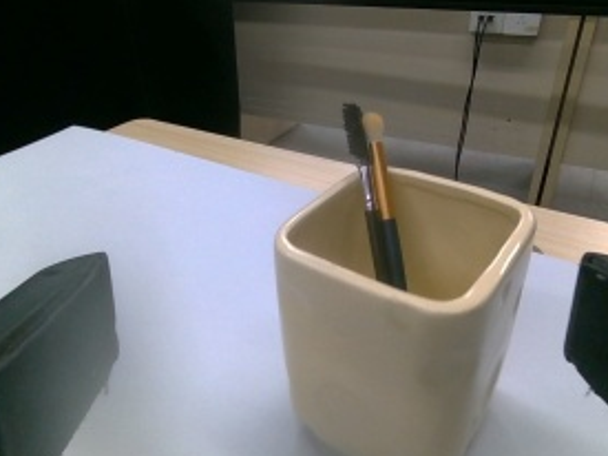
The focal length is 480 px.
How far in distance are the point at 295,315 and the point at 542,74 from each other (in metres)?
1.319

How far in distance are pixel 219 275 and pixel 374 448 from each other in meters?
0.182

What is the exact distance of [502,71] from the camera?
1.307m

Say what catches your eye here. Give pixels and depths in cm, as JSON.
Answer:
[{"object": "pale-tipped brush", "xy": [381, 195], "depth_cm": 21.7}]

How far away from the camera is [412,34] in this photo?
4.533 feet

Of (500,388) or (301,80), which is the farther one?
(301,80)

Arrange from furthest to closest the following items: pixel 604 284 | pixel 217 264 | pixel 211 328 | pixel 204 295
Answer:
pixel 217 264 > pixel 204 295 > pixel 211 328 > pixel 604 284

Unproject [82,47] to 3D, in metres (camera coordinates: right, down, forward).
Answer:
(-0.448, -0.365, 0.967)

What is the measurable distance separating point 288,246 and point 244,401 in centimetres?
11.6

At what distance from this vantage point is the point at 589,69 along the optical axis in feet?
3.970

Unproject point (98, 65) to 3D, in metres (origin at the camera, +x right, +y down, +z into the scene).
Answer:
(-0.434, -0.342, 1.007)

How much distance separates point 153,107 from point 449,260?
1.087m

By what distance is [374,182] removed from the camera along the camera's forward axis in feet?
0.715

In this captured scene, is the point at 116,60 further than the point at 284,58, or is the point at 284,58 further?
the point at 284,58

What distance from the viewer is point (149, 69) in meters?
1.126

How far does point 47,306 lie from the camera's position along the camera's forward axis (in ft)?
0.227

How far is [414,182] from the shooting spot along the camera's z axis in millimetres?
217

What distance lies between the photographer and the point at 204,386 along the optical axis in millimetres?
260
